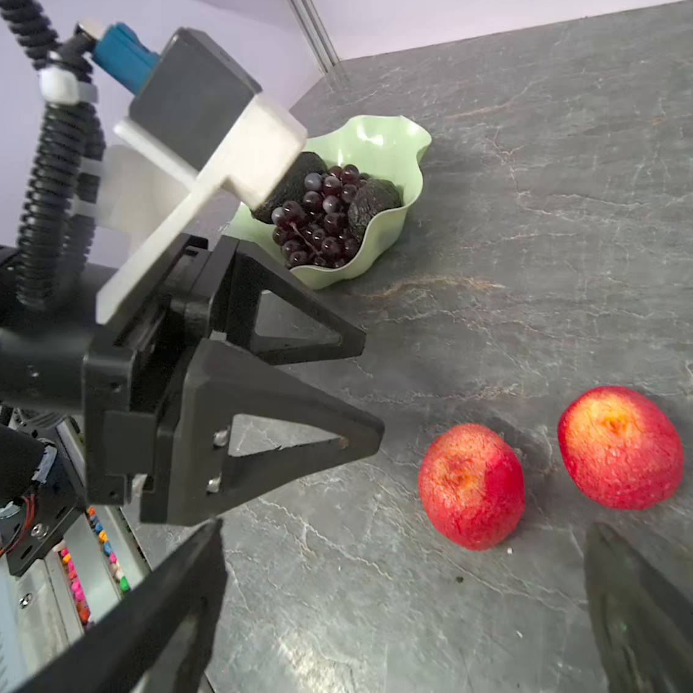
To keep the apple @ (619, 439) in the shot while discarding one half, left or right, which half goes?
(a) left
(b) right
a
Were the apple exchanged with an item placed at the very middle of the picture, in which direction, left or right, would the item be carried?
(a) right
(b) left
a
